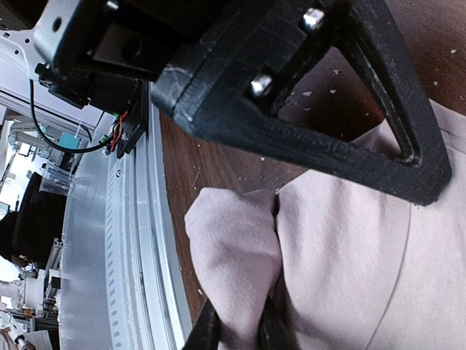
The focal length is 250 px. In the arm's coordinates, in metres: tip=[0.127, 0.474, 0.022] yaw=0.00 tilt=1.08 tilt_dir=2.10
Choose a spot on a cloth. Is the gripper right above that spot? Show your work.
Cloth: at (361, 266)
Where the gripper would land: (259, 304)
Error right in the image ≈ 0.048 m
Error up in the image ≈ 0.011 m
Image right, in the arm's axes = (cos(yaw), sin(yaw)) = (cos(0.00), sin(0.00)) = (1.000, 0.000)
Image up, in the arm's axes = (-sin(yaw), cos(yaw)) = (0.000, 1.000)
Move = error right * image right + error up * image up = 0.048 * (1.000, 0.000) + 0.011 * (0.000, 1.000) = (0.048, 0.011) m
Target = tip + move = (0.127, 0.474) + (0.048, 0.011) = (0.175, 0.485) m
Distance to move = sqrt(0.048^2 + 0.011^2) = 0.049 m
Lined up (within 0.02 m)? 0.049 >= 0.02, so no
